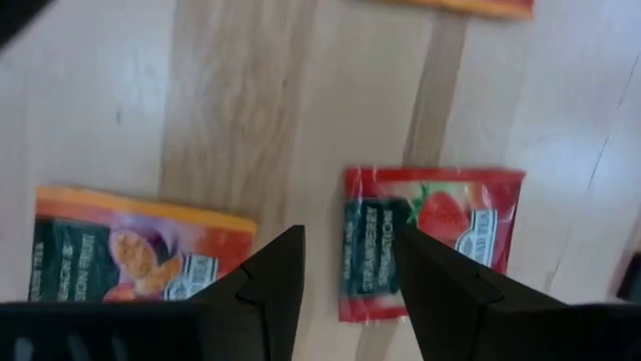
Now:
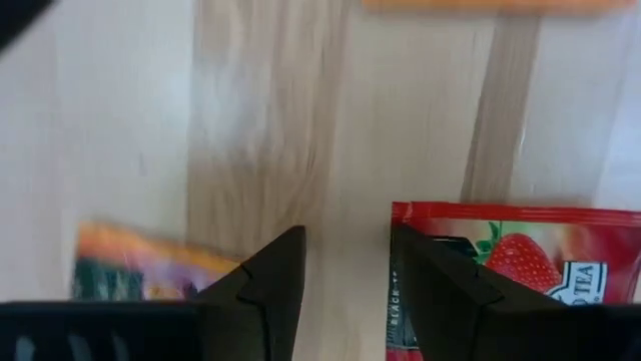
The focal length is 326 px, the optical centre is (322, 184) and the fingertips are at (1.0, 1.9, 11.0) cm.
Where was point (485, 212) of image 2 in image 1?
[417, 175]
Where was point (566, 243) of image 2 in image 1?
[472, 196]
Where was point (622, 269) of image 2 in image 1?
[506, 213]
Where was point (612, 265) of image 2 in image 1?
[500, 211]
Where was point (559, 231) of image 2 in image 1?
[467, 187]
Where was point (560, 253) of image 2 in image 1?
[468, 204]
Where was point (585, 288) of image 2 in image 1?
[484, 229]
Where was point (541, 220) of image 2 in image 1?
[457, 180]
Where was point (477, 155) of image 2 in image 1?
[415, 129]
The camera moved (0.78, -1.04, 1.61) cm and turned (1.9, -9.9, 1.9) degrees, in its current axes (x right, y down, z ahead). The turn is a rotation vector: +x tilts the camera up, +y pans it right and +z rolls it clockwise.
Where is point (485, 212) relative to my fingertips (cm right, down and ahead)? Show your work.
Match in image 1: (417, 175)
Lens distortion: small
Without the rotation = (417, 175) rotated by (-1.9, 9.9, -1.9) degrees = (482, 181)
Disparity in y = 181 − 212 = -31 px
Pixels from centre = 181 − 184 = -3 px
Depth = (focal length × move down − pixels from centre × move ahead) / disparity = (326 × (-1.04) − (-3) × 1.61) / (-31) = (-339.04 − (-4.83)) / (-31) = -334.21 / (-31) = 10.8 cm
Right of the camera = (x − centre x) × depth / focal length = (485 − 322) × 10.8 / 326 = 5.4 cm
Down from the camera = (y − centre y) × depth / focal length = (212 − 184) × 10.8 / 326 = 0.9 cm
From the fingertips = (right, down, depth) − fingertips = (5.4, 0.9, 10.8) − (1.0, 1.9, 11.0) = (4.4, -1.0, -0.2) cm
If I closed now, would that point be between the fingertips? maybe
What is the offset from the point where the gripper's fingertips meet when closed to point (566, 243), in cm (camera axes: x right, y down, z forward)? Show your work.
Match in image 1: (472, 196)
Lens distortion: small
Without the rotation = (472, 196) rotated by (-1.9, 9.9, -1.9) degrees = (548, 202)
Disparity in y = 202 − 243 = -41 px
Pixels from centre = 202 − 184 = 18 px
Depth = (focal length × move down − pixels from centre × move ahead) / disparity = (326 × (-1.04) − 18 × 1.61) / (-41) = (-339.04 − 28.98) / (-41) = -368.02 / (-41) = 9.0 cm
Right of the camera = (x − centre x) × depth / focal length = (566 − 322) × 9.0 / 326 = 6.7 cm
Down from the camera = (y − centre y) × depth / focal length = (243 − 184) × 9.0 / 326 = 1.6 cm
From the fingertips = (right, down, depth) − fingertips = (6.7, 1.6, 9.0) − (1.0, 1.9, 11.0) = (5.7, -0.3, -2.0) cm
If I closed now, would that point be between the fingertips? no
